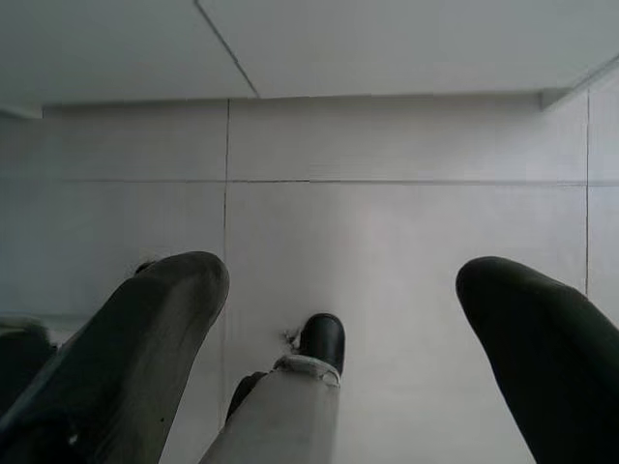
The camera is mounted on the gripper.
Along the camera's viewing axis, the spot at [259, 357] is six hundred forty-five millimetres out.
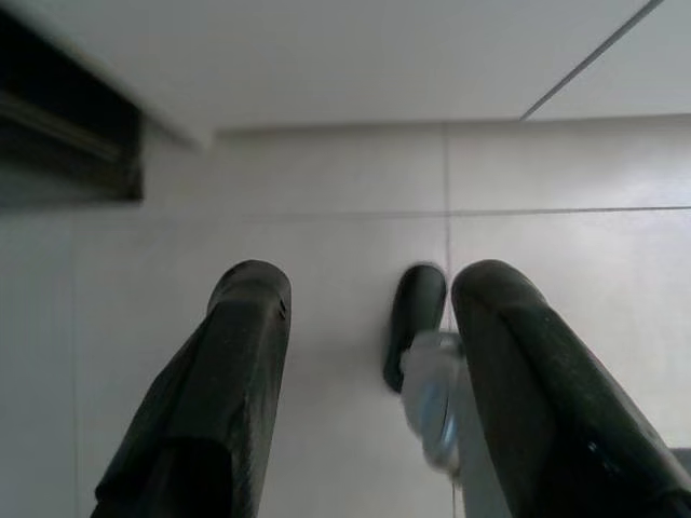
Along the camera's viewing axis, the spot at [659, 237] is six hundred thirty-five millimetres out.
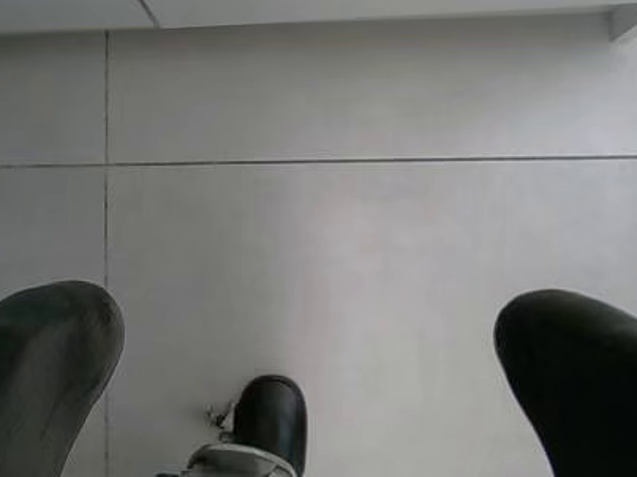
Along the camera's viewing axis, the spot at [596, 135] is six hundred thirty-five millimetres out.
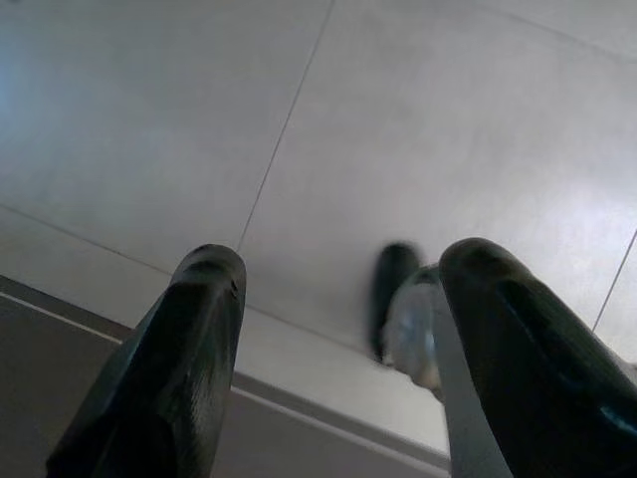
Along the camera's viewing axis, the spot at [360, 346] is six hundred twenty-nine millimetres out.
